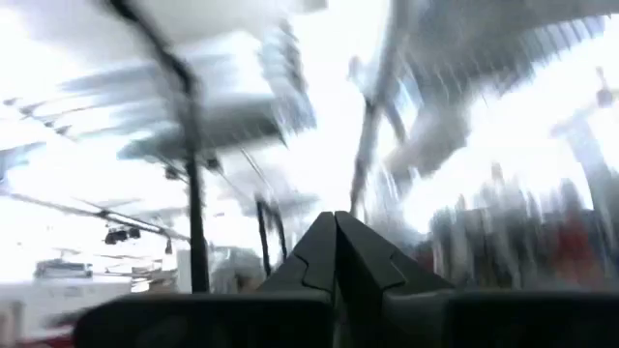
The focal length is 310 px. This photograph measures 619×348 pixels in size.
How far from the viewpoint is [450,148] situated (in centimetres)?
169.7

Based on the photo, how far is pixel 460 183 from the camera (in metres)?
2.129

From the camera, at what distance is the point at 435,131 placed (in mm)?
1559

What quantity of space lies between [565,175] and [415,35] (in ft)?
4.848

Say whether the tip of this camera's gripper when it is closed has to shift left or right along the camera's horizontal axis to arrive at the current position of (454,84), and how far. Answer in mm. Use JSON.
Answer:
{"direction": "right", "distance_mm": 559}

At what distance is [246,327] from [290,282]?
0.027 metres

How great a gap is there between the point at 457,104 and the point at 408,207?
115.1 cm

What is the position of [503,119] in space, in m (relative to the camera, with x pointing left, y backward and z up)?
(-0.886, -1.435, 0.255)

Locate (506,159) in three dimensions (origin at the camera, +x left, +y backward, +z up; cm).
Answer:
(-110.4, -176.2, 8.9)

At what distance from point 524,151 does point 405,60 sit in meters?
1.005

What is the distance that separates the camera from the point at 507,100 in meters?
1.305

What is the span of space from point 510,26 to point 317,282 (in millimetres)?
1207

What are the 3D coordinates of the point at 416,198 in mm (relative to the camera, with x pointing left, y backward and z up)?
(-770, -2293, -175)

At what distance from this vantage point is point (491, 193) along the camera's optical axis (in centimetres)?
207.1

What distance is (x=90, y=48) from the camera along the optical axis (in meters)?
1.051

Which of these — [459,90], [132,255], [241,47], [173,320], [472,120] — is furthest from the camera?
[132,255]

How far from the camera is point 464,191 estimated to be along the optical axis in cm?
212.9

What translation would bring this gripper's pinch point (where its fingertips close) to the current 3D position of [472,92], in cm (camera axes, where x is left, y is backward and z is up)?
(-65.1, -116.9, 35.6)

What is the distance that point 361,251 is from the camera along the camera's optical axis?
77mm

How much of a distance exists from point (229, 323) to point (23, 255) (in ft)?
11.585

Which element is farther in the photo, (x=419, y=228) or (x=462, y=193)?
(x=419, y=228)

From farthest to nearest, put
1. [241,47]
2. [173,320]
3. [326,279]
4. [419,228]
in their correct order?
[419,228] → [241,47] → [326,279] → [173,320]

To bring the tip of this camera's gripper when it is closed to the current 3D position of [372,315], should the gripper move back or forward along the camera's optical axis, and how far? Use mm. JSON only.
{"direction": "back", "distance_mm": 39}

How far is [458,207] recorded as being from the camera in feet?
7.268

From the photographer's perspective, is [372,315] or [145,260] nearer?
[372,315]

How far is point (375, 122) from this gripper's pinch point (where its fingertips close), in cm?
146.0

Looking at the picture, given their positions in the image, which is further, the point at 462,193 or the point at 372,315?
the point at 462,193
